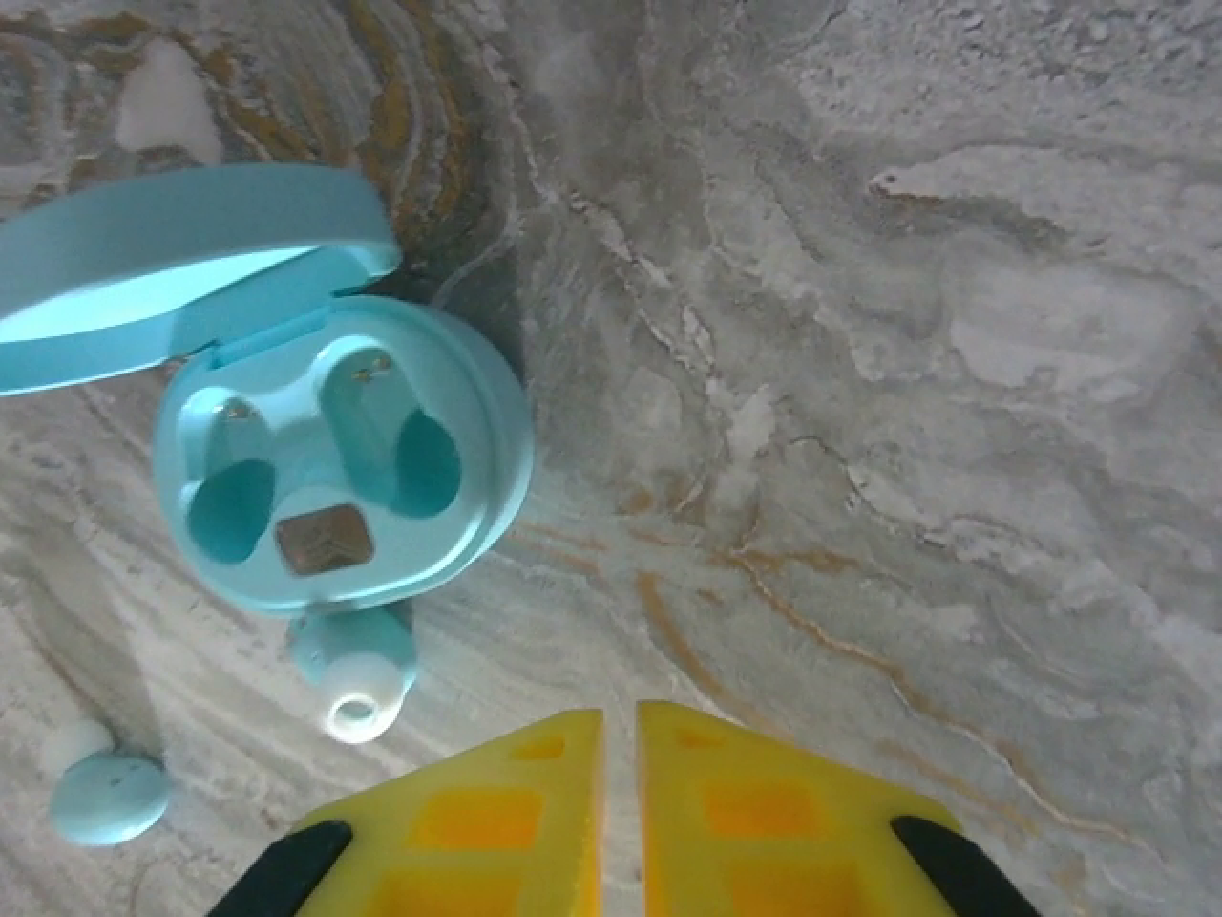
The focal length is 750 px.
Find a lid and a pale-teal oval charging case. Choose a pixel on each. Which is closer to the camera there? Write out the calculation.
Lid: at (117, 268), depth: about 7.2 cm
Pale-teal oval charging case: at (319, 400), depth: about 10.0 cm
Depths: 7.2 < 10.0
Closer: lid
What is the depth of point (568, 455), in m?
0.108
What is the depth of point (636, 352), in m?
0.102
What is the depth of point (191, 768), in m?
0.146
